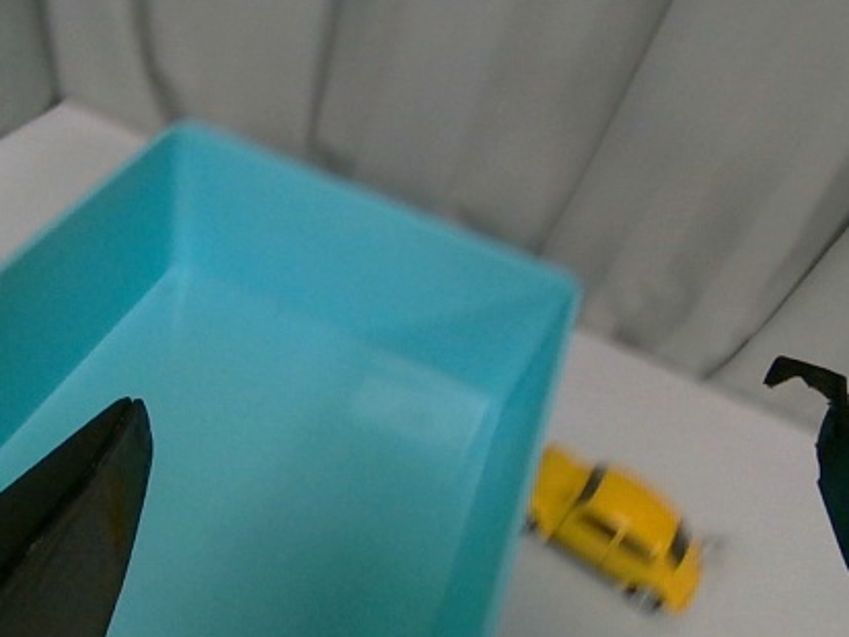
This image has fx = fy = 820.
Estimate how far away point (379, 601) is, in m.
0.38
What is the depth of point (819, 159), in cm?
41.5
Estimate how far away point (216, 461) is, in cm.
41.6
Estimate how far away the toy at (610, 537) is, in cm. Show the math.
Real span: about 4.9 cm
Opposite edges: (592, 567), (644, 483)
Apparent span = sqrt((644 - 592)^2 + (567 - 483)^2) = 99 px
Depth = focal length * real span / apparent span = 820 * 4.9 / 99 = 40.6 cm
